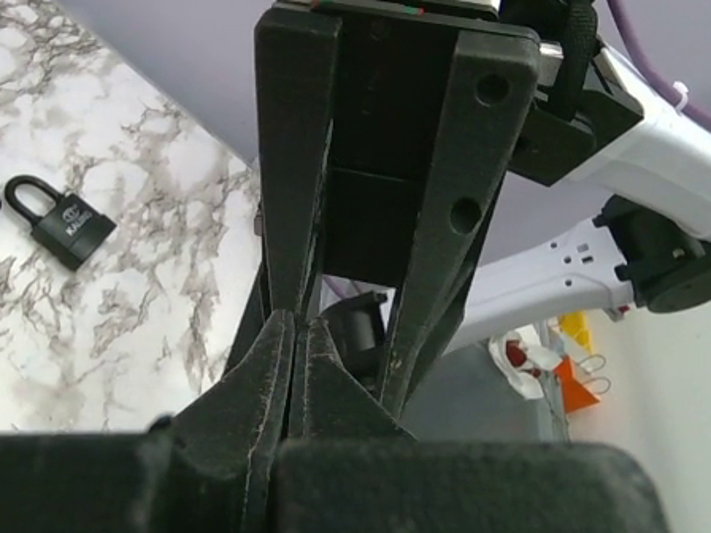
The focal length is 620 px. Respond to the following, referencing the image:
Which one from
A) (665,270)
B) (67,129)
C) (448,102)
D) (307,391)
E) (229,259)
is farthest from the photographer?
(229,259)

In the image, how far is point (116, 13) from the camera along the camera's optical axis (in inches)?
26.68

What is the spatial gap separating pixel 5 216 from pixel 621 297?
1.605 ft

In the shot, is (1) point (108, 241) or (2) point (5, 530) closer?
(2) point (5, 530)

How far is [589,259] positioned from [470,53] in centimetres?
38.6

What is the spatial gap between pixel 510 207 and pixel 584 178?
48.6cm

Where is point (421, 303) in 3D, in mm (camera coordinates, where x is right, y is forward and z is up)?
(17, 167, -10)

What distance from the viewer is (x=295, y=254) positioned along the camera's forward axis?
16.6cm

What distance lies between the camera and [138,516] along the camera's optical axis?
0.037 m

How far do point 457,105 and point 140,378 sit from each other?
0.437 meters

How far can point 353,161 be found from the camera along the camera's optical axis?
0.173 meters

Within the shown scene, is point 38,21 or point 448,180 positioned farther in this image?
point 38,21

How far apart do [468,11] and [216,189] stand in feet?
1.866

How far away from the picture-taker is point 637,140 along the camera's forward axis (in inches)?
12.58

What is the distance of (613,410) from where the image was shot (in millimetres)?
2213

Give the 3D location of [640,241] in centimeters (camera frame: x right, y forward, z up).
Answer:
(21.3, 47.4, 1.9)

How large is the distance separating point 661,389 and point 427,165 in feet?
7.555

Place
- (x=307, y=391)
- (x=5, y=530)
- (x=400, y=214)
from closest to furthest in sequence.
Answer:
1. (x=5, y=530)
2. (x=307, y=391)
3. (x=400, y=214)

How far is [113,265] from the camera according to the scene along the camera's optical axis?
0.544m

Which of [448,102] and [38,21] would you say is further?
[38,21]

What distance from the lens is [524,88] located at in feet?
0.483

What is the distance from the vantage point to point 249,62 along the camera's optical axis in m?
0.713

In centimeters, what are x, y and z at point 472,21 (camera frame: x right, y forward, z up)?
(2.9, 15.4, 6.1)
